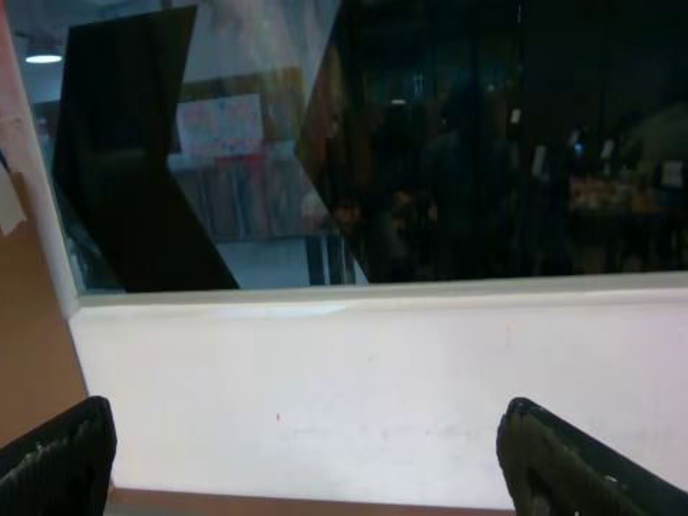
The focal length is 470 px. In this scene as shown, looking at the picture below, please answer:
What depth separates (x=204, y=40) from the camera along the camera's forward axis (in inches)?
25.46

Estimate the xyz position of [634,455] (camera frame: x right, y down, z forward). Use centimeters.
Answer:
(42.1, 28.8, 71.2)

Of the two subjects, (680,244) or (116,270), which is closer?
(680,244)

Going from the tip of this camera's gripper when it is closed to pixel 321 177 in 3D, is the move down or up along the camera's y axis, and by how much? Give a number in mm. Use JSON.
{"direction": "up", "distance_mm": 152}

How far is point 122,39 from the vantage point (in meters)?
0.659

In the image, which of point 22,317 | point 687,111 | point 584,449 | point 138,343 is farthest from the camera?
point 138,343

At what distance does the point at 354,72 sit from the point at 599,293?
442 mm

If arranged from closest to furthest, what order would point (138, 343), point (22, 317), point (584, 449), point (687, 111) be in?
point (584, 449), point (687, 111), point (22, 317), point (138, 343)

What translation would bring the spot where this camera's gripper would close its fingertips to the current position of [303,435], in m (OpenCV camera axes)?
(-0.059, 0.260, 0.674)

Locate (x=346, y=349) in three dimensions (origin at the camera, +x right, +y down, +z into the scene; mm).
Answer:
(2, 139, 713)

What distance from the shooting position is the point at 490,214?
0.671 m

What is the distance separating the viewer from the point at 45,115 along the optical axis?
70.6cm

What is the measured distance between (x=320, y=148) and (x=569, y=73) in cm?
33.2

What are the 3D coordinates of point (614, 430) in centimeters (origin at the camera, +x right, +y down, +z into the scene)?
(38.9, 25.0, 70.4)

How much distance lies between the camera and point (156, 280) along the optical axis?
2.509ft

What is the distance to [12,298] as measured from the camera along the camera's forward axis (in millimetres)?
639

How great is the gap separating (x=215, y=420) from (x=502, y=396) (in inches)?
18.31

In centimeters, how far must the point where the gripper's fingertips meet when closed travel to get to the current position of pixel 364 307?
59.7

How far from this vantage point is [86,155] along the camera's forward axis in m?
0.718

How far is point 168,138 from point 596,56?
59.2cm

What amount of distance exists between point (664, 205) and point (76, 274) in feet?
2.941

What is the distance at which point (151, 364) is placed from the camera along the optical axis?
0.764 metres

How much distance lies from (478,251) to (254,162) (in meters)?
0.352

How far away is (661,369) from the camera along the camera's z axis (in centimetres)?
66.9

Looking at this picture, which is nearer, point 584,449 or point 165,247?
point 584,449

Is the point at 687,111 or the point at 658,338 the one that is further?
the point at 658,338

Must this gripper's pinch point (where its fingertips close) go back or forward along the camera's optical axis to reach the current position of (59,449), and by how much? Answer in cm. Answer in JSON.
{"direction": "back", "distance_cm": 2.2}
